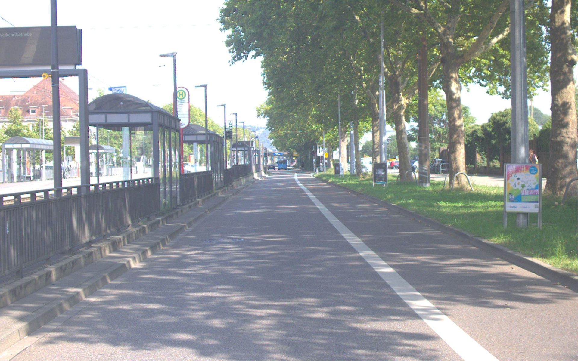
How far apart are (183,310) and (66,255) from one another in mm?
3959

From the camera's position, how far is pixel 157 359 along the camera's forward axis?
8.05 m

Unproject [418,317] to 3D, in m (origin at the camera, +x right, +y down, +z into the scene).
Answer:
(1.25, 1.33, 9.82)

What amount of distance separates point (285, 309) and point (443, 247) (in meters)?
6.89

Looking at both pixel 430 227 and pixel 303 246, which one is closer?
pixel 303 246

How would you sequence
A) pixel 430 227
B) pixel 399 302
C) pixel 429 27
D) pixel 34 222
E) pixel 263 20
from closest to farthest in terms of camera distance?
pixel 399 302
pixel 34 222
pixel 430 227
pixel 263 20
pixel 429 27

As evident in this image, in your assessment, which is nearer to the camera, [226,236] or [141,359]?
[141,359]

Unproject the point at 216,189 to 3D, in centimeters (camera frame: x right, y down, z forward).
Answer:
(-279, 48, 4096)

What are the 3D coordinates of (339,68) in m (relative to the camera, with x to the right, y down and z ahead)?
(2.94, -6.03, 57.88)

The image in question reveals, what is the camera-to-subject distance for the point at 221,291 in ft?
39.3

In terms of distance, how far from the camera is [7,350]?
8.40 m

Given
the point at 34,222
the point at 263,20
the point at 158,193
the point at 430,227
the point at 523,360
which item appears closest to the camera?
the point at 523,360

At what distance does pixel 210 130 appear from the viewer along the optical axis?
45.5m

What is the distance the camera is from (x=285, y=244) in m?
18.5

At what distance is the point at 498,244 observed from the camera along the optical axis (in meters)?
16.0

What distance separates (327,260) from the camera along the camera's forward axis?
15.6 m

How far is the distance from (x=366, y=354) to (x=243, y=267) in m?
7.00

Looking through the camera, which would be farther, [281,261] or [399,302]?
[281,261]

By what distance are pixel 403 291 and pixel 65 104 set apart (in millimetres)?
5733

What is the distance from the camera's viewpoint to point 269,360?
7.90 m

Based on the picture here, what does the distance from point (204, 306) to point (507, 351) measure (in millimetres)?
3924

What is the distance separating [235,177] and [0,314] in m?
45.0

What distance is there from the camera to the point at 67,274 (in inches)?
513
